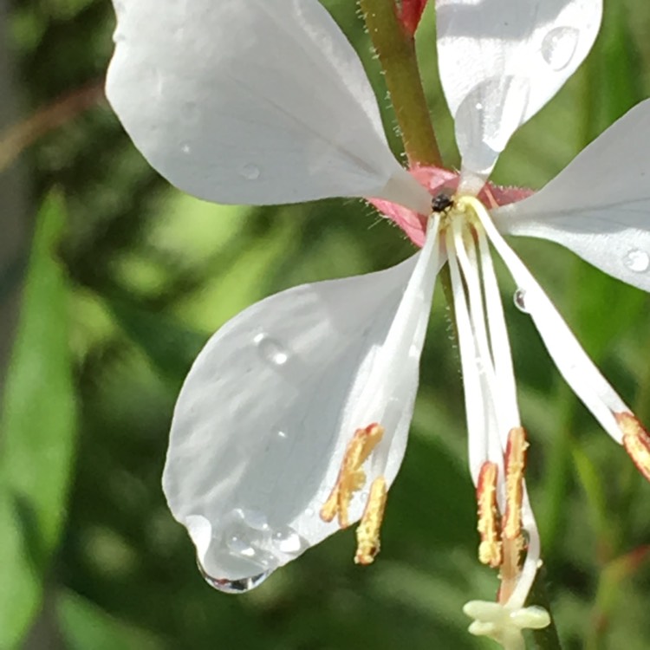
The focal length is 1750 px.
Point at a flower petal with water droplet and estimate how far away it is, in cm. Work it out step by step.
Location: (298, 398)
Opposite edges: (197, 551), (436, 221)
Span in the image = sqrt((436 - 197)^2 + (551 - 221)^2) = 407 px
Physical span: about 1.6 cm
Distance from the camera = focal length * physical span / span in the image = 1750 * 1.6 / 407 = 6.9 cm
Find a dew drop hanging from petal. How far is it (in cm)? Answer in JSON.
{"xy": [234, 583], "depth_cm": 7.0}
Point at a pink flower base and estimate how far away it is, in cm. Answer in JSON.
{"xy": [438, 186], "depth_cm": 6.9}
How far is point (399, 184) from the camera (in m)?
0.069
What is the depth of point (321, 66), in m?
0.066
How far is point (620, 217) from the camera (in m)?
0.069
